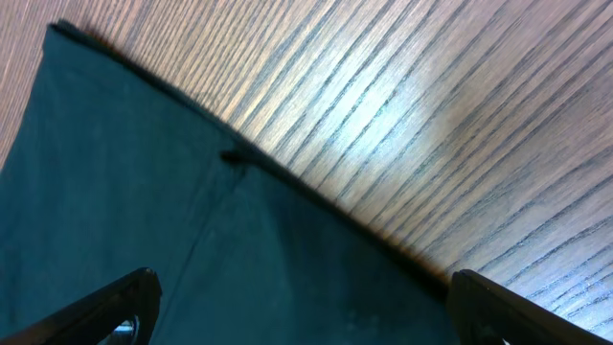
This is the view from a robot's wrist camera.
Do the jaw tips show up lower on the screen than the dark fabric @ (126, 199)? yep
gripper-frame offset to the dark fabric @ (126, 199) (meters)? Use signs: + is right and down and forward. (-0.116, 0.030, 0.103)
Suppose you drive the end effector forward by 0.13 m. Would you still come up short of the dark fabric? nope
